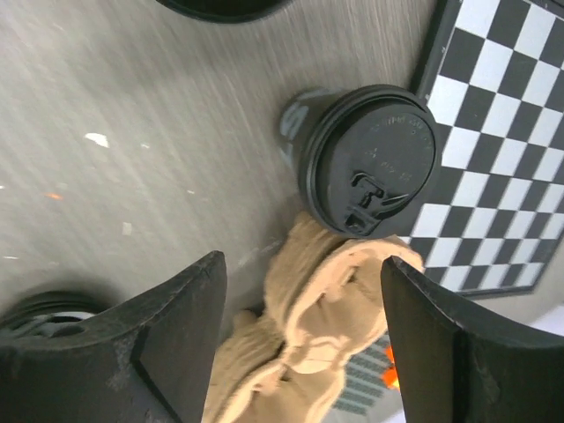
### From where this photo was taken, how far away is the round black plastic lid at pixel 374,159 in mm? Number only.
202

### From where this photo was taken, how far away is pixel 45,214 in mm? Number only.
253

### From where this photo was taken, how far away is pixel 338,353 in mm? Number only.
305

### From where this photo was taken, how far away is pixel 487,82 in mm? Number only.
311

